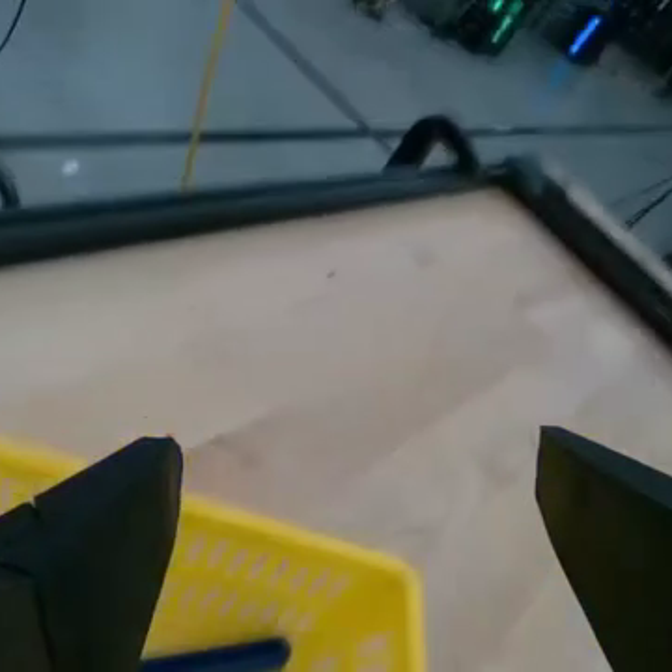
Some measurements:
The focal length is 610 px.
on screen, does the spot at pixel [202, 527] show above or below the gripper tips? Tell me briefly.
The spot at pixel [202, 527] appears below the gripper tips in the photo.
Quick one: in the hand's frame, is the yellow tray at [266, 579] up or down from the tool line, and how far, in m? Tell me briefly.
You'd move 0.082 metres down.
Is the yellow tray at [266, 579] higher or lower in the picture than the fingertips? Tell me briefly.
The yellow tray at [266, 579] is lower in the picture.
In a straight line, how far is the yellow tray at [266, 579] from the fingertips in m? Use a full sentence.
Measured from the fingertips, the yellow tray at [266, 579] is 0.103 metres away.
